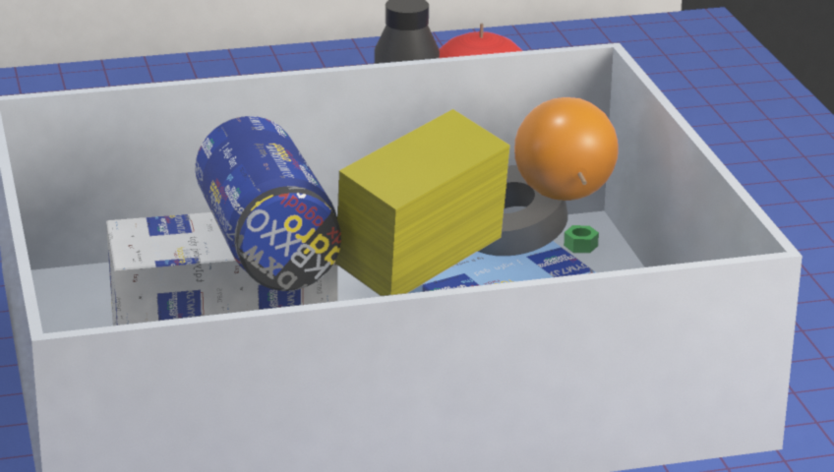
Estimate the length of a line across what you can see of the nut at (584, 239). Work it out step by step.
Physical size ≈ 2.2 cm
Endpoints: (564, 239), (598, 239)
Size in the image = 598 - 564 = 34 px
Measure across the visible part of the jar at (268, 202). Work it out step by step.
Physical size ≈ 5.8 cm
Endpoints: (219, 227), (316, 179)
Size in the image = √((316 - 219)² + (227 - 179)²) = 108 px
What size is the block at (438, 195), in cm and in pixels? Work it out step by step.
Physical size ≈ 10.4 cm
Endpoints: (339, 250), (508, 158)
Size in the image = √((508 - 339)² + (250 - 158)²) = 192 px
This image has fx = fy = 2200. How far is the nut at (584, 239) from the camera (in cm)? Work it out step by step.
Depth = focal length · physical size / size in the image = 2200 · 2.2 / 34 = 142.4 cm
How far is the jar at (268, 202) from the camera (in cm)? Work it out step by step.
Depth = focal length · physical size / size in the image = 2200 · 5.8 / 108 = 118.1 cm
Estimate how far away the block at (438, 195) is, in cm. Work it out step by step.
Depth = focal length · physical size / size in the image = 2200 · 10.4 / 192 = 119.2 cm
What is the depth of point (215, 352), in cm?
109.2
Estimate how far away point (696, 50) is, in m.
1.714
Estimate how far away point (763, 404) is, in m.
1.189
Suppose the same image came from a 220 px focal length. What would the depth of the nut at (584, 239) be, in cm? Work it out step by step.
Depth = focal length · physical size / size in the image = 220 · 2.2 / 34 = 14.2 cm
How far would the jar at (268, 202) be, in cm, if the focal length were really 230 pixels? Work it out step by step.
Depth = focal length · physical size / size in the image = 230 · 5.8 / 108 = 12.4 cm
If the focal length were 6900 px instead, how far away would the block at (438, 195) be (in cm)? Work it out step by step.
Depth = focal length · physical size / size in the image = 6900 · 10.4 / 192 = 373.8 cm
